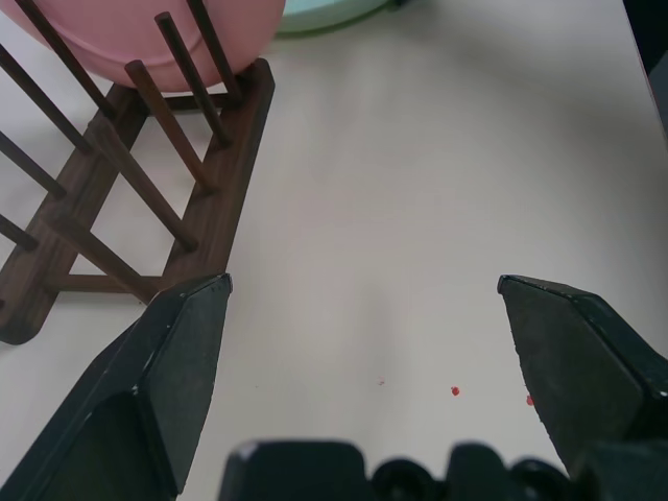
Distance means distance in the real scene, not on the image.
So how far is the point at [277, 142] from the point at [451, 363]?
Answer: around 16.0 cm
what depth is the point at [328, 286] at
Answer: around 19.0 cm
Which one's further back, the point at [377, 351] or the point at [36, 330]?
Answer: the point at [36, 330]
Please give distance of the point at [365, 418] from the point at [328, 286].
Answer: around 6.0 cm
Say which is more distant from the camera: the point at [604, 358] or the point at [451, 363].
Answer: the point at [451, 363]
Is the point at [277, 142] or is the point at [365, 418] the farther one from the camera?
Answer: the point at [277, 142]
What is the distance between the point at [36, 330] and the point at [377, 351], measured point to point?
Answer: around 16.4 cm
